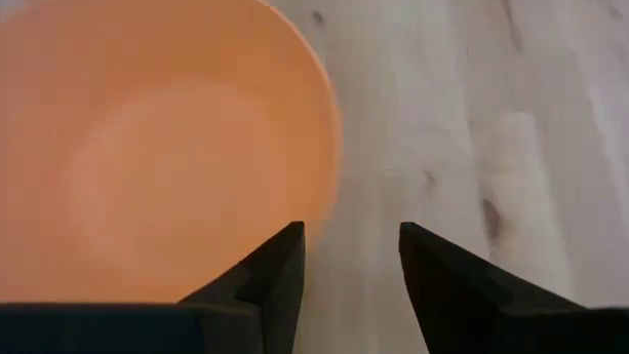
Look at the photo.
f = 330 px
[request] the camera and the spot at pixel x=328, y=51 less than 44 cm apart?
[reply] yep
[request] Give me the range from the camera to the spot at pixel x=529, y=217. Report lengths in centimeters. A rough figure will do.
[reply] Looks like 20 cm.
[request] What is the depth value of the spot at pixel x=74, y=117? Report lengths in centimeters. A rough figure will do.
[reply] 18 cm from the camera.
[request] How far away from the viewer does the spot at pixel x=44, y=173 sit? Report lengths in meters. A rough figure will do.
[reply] Estimated at 0.17 m.
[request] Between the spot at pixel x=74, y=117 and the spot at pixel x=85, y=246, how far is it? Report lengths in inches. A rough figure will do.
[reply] Looks like 3 in.
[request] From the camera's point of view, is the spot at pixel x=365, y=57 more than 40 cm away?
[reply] nope
